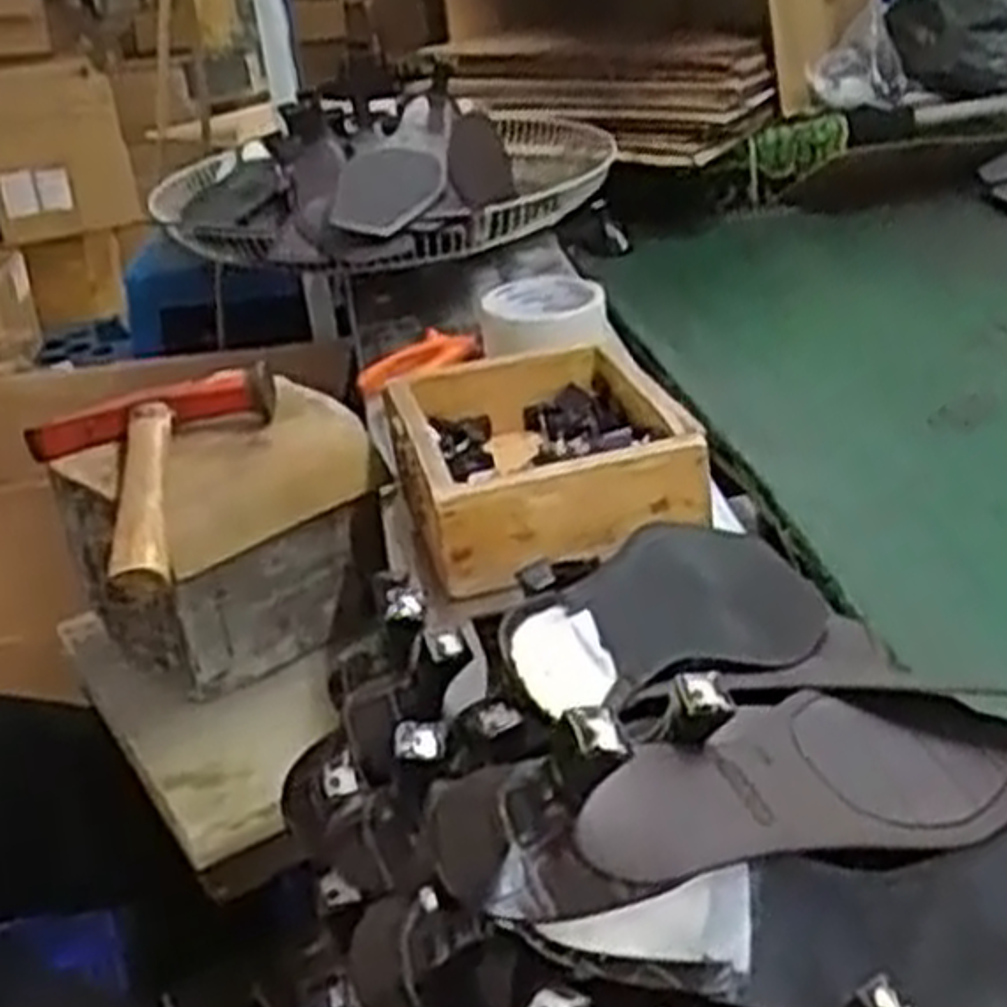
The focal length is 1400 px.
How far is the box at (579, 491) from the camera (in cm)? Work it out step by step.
Edges: (404, 499), (700, 424)
True size ≈ 17.9 cm
Size in pixels = √((700 - 404)² + (499 - 424)²) = 305 px
Distance from the camera = focal length × true size / size in pixels = 1400 × 17.9 / 305 = 82.2 cm
